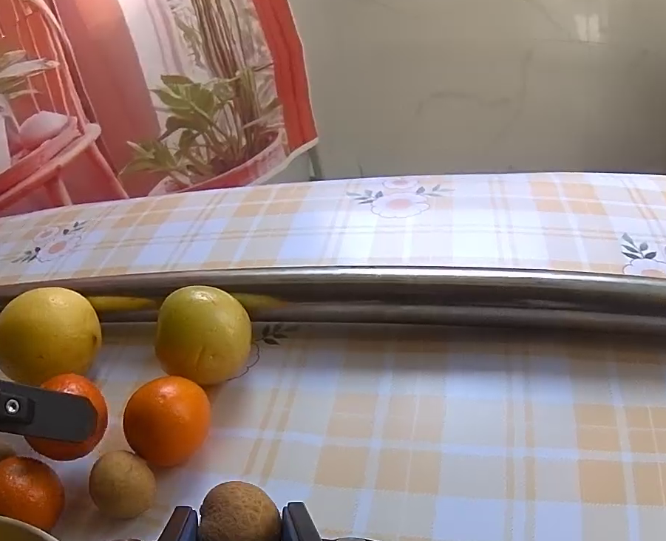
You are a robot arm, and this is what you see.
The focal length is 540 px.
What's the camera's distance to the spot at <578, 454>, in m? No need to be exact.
Its depth is about 0.19 m.
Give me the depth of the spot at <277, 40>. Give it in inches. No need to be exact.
Its depth is about 42 in.
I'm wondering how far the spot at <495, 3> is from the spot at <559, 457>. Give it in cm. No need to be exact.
My estimate is 118 cm.
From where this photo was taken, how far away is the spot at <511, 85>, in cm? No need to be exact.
Roughly 122 cm from the viewpoint.
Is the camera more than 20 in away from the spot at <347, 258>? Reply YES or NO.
NO.
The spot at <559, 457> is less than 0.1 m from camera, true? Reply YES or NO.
NO.
